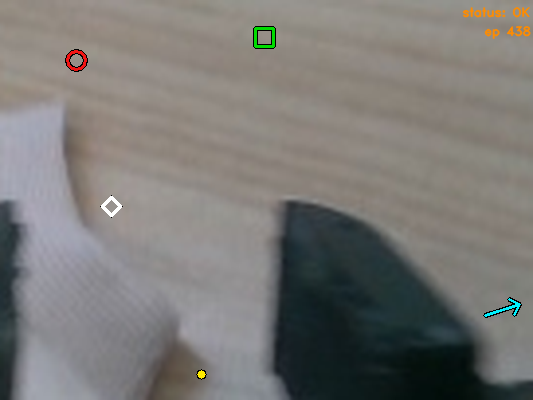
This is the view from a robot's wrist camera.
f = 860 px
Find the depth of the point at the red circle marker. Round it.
I'd estimate 17 centimetres.
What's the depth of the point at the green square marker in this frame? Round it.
Around 17 centimetres.
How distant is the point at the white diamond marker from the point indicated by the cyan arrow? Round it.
~7 centimetres
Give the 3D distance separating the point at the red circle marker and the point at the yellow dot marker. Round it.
Estimated: 8 centimetres.
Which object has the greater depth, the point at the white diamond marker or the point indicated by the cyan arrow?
Looks like the point at the white diamond marker.
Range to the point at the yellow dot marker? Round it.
About 13 centimetres.
